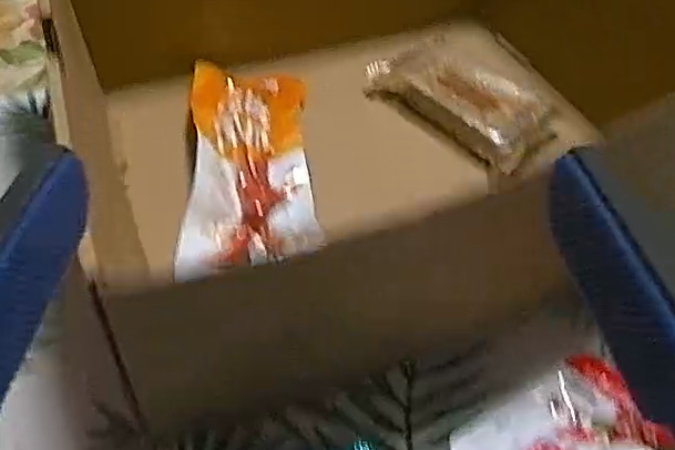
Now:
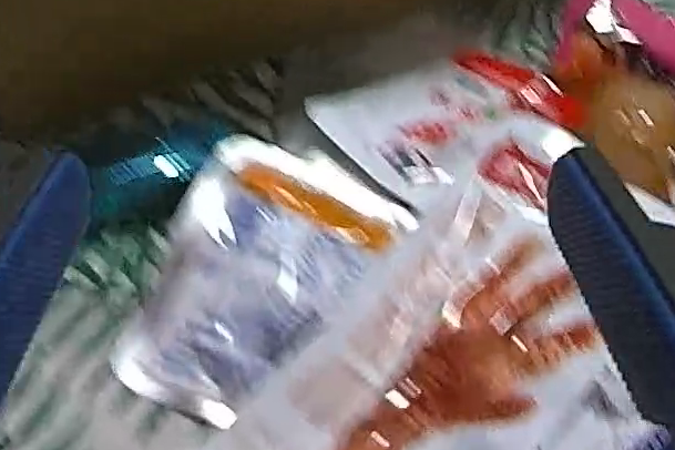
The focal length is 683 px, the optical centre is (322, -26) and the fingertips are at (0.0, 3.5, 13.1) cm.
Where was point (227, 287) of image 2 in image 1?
out of view
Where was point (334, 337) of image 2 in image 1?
out of view
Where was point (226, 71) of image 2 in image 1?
[362, 379]
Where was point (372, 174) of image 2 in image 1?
out of view
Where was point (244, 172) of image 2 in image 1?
out of view
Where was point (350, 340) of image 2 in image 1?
out of view
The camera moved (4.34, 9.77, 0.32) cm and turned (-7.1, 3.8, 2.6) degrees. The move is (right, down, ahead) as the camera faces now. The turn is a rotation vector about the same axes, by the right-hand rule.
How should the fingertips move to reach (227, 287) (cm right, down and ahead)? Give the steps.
Match in image 1: out of view, so can't triangulate
Depth by eye ≈ 17.4 cm
Right of the camera ≈ -2.6 cm
Down from the camera ≈ 8.7 cm
From the fingertips = (right, down, depth) - fingertips = (-2.6, 8.7, 17.4) - (0.0, 3.5, 13.1) = (-2.6, 5.2, 4.3) cm
Between the fingers? no
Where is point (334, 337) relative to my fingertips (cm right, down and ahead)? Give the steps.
Match in image 1: out of view, so can't triangulate
Depth by eye ≈ 15.3 cm
Right of the camera ≈ 0.3 cm
Down from the camera ≈ 9.0 cm
From the fingertips = (right, down, depth) - fingertips = (0.3, 9.0, 15.3) - (0.0, 3.5, 13.1) = (0.3, 5.5, 2.2) cm
Between the fingers? no
